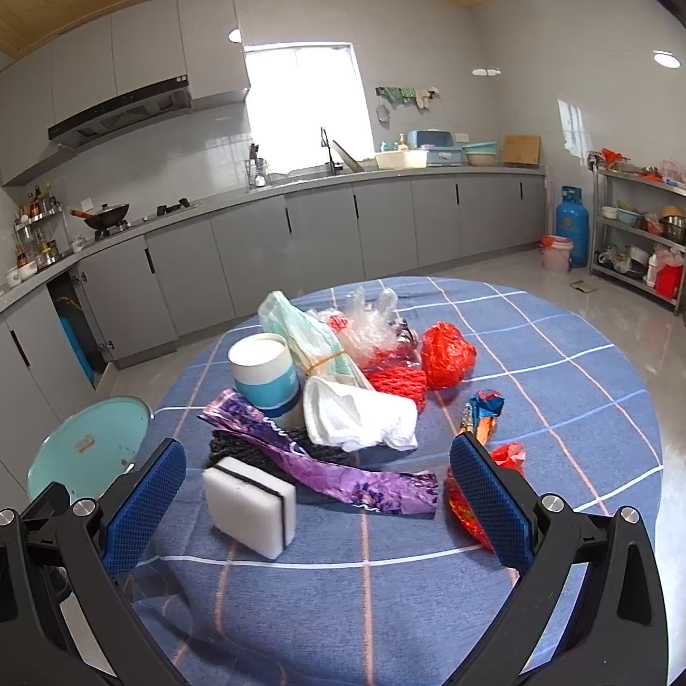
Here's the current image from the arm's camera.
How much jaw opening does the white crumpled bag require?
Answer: 0.046 m
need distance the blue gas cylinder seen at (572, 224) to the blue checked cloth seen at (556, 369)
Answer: 2.570 m
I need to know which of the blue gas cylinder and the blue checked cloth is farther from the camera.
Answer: the blue gas cylinder
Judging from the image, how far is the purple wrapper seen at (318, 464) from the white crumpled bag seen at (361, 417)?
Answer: 0.046 m
